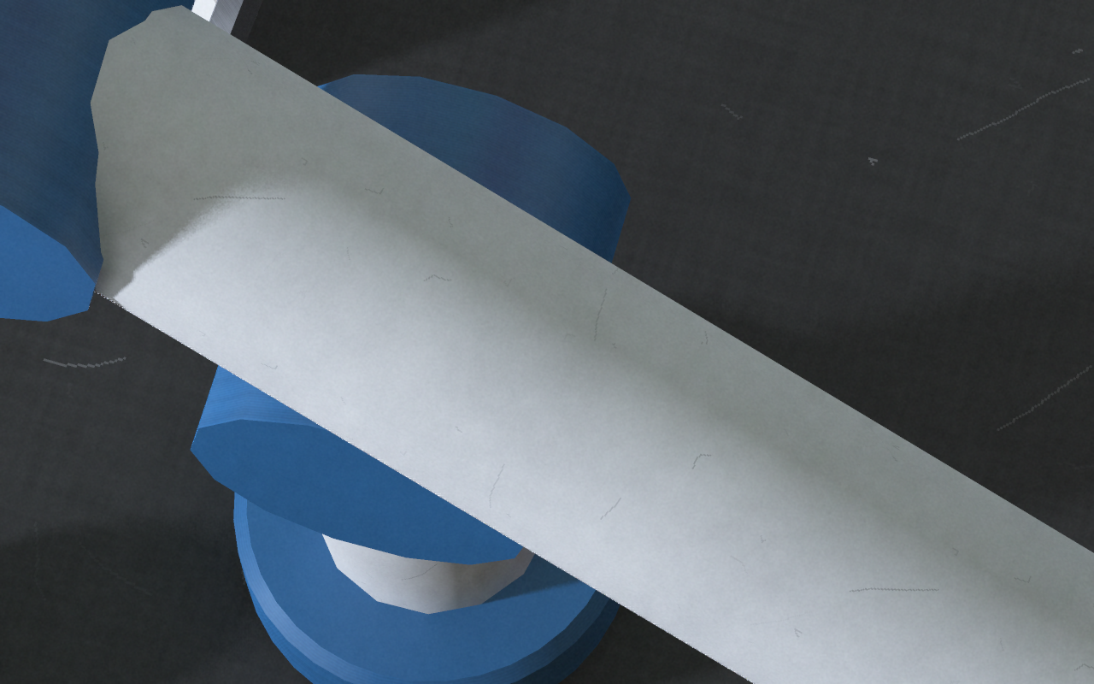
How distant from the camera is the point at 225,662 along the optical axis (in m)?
1.141

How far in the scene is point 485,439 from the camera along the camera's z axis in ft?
2.909

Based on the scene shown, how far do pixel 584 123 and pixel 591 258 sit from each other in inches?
11.69

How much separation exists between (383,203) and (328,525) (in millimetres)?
146

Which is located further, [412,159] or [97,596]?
[97,596]

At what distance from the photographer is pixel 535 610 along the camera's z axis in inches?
43.67

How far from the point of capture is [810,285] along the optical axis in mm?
1181

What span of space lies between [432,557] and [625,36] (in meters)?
0.257

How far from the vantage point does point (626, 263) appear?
3.885ft

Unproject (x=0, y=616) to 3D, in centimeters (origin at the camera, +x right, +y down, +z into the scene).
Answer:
(-15.8, 7.9, 114.7)

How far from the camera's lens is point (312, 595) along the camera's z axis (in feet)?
3.647

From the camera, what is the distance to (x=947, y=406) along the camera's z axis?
3.828 ft

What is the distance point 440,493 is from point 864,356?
11.47 inches

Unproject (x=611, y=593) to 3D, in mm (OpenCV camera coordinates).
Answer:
(15, 58, 907)

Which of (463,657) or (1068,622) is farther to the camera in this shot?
(463,657)

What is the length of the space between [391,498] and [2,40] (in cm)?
16.9

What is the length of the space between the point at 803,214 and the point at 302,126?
1.076 ft

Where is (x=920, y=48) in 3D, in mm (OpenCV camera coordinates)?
(114, -89, 1208)

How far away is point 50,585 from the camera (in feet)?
3.774

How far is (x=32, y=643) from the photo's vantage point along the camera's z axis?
1.144 m
